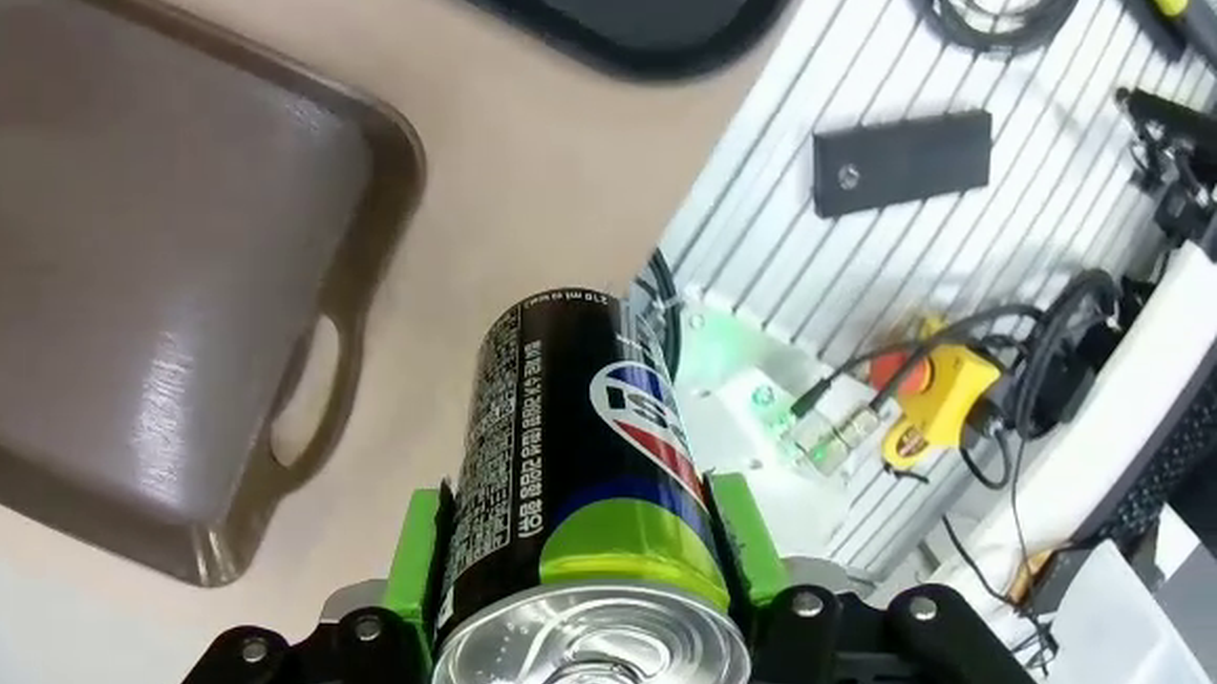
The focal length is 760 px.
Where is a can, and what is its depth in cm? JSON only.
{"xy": [590, 647], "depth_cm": 10.1}
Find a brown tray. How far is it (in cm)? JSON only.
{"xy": [129, 208], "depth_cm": 29.5}
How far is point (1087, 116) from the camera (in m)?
0.518
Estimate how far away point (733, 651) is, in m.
0.100
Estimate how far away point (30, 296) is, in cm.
30.5
